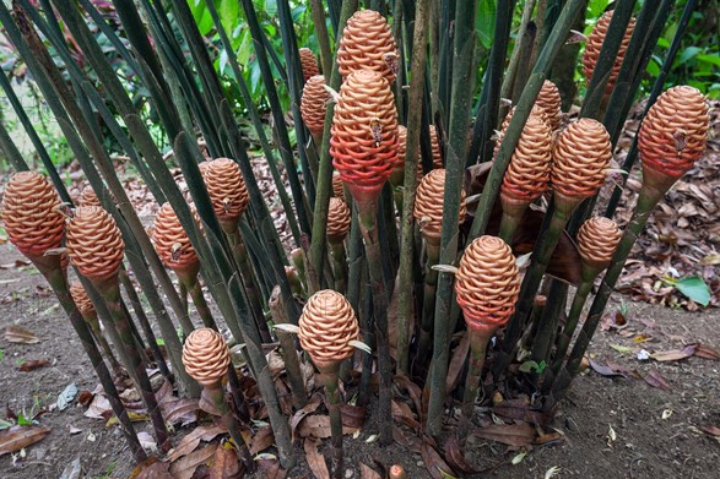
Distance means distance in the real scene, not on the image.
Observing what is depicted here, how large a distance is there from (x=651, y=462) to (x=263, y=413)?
0.99 m

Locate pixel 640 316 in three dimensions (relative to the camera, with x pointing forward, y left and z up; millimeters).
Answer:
(2140, -1162, -320)

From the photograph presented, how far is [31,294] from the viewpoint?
8.26ft

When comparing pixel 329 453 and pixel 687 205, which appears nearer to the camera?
pixel 329 453

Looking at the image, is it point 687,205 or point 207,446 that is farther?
point 687,205

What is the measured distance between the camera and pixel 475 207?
106 centimetres

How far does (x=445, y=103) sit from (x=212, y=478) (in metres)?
1.00

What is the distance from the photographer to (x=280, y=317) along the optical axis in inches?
42.1

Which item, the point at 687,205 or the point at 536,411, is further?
the point at 687,205

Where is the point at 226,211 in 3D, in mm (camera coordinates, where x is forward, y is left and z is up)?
(1060, 275, 58)

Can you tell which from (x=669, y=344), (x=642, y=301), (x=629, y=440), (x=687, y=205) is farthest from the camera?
(x=687, y=205)

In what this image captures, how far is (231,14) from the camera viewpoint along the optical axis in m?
2.03

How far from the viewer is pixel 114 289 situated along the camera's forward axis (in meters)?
1.01

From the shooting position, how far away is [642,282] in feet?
7.87

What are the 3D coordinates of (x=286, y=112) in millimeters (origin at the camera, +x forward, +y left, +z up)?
(3423, 488, 845)

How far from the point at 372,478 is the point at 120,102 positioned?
927 mm

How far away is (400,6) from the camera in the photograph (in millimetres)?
974

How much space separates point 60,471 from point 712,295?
99.9 inches

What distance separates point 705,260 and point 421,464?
6.90ft

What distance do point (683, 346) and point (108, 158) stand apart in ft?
6.33

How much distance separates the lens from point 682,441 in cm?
137

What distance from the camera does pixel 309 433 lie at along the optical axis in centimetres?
126

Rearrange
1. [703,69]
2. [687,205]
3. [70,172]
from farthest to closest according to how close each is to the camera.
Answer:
1. [70,172]
2. [703,69]
3. [687,205]
